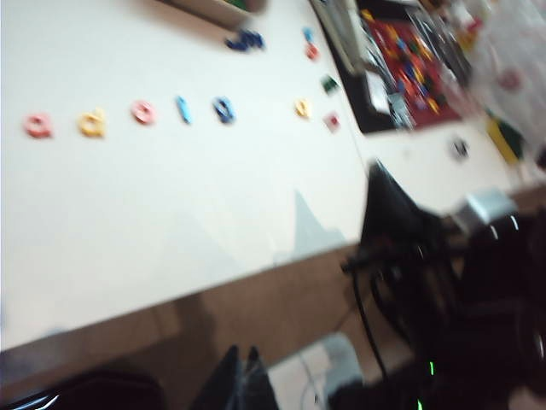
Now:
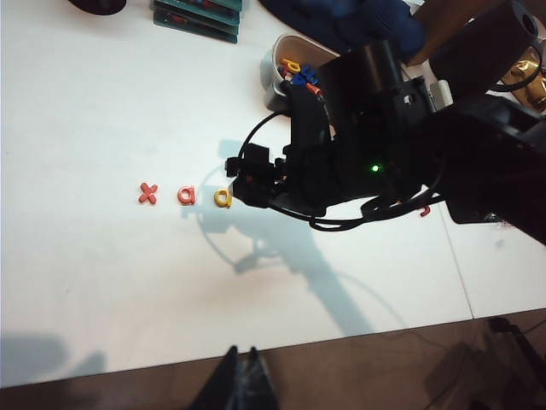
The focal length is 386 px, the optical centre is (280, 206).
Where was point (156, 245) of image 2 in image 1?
[4, 195]
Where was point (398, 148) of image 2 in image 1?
moved
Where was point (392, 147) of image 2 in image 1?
moved
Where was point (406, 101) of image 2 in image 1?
moved
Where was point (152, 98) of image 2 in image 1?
out of view
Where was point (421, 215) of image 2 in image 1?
[331, 132]
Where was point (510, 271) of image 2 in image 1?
[418, 181]
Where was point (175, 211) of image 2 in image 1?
[25, 149]
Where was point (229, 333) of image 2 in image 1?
[122, 289]
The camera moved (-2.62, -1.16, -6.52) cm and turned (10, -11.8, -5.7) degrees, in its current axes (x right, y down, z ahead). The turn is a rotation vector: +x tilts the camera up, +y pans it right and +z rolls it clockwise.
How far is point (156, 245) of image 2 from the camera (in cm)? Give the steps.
Same point in image 1: (4, 195)
Lens distortion: small
Corrected for the turn = (4, 195) rotated by (-10, 11.8, 5.7) degrees = (108, 239)
Shift in x = 108 - 156 = -48 px
Pixels from centre = 108 - 280 = -172 px
Depth = (focal length × move right - pixels from centre × move ahead) / shift = (386 × (-2.62) - (-172) × (-6.52)) / (-48) = (-1011.32 - 1121.44) / (-48) = -2132.76 / (-48) = 44.4 cm
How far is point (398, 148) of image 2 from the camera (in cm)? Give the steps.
Same point in image 1: it moved, so can't triangulate
Depth by eye ≈ 26.1 cm
